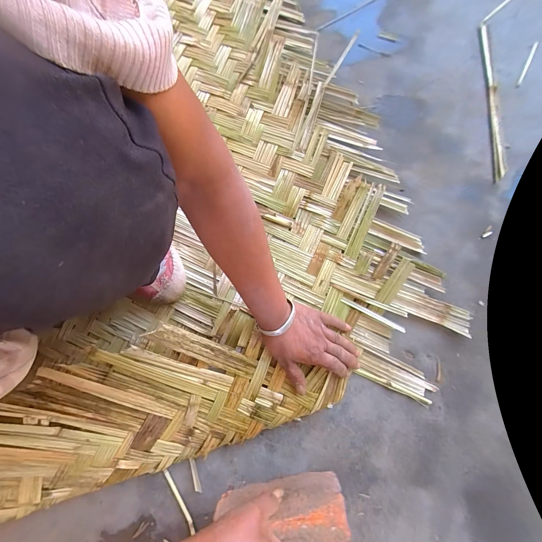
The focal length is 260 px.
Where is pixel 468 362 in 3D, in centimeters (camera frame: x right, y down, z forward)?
(30.8, 14.3, 41.3)

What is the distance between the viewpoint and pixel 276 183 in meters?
0.464

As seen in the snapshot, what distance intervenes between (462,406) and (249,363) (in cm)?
33.1

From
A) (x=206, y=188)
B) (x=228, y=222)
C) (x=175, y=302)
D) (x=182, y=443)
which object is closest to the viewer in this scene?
(x=206, y=188)

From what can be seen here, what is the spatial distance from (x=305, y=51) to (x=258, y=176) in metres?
0.257

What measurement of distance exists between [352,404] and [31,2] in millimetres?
483

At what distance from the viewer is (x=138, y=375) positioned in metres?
0.346

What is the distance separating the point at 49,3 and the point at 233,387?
389mm

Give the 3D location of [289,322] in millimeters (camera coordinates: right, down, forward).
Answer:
(26, 71, 367)

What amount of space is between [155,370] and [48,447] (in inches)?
6.06

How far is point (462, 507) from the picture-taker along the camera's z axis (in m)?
0.381

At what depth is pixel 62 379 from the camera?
311mm

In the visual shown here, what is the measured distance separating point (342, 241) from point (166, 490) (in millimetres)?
472

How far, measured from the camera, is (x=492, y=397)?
40.2 centimetres

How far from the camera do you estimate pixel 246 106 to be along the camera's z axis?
486mm

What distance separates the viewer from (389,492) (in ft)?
1.278

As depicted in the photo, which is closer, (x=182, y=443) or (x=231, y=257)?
(x=231, y=257)

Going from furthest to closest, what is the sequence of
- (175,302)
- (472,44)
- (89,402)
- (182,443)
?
1. (472,44)
2. (175,302)
3. (182,443)
4. (89,402)

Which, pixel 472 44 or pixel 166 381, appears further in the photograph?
pixel 472 44

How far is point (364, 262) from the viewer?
0.437 meters

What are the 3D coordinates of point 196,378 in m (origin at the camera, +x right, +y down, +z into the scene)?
(-0.103, 0.147, 0.363)

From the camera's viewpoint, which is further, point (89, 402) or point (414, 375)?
point (414, 375)

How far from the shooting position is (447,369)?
413mm
